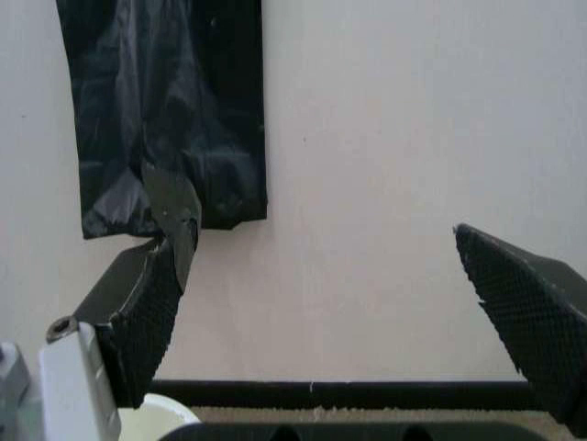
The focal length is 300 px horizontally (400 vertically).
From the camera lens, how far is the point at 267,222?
55.3 centimetres

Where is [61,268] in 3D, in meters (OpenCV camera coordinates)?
(-0.470, 0.070, 0.608)

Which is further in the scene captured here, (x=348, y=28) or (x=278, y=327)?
(x=278, y=327)

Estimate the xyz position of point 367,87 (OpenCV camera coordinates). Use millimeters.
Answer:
(125, -165, 481)

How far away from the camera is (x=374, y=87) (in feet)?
1.576

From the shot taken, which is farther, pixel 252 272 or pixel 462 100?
pixel 252 272

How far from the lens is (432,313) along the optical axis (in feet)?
1.922

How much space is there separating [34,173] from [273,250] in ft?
1.522

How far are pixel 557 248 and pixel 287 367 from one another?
1.774 ft

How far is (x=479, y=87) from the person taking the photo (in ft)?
1.545

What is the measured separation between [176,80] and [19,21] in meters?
0.291

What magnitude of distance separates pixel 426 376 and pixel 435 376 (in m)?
0.019

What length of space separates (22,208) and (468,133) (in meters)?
0.829

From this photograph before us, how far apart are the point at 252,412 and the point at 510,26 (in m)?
0.714

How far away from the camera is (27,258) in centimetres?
60.6

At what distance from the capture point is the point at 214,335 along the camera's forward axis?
0.630 m

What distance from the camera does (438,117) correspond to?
486mm

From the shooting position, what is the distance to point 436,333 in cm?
59.8

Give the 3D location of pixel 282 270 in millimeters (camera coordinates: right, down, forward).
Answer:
(-14, 68, 578)

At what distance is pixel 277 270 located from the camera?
57.9 cm
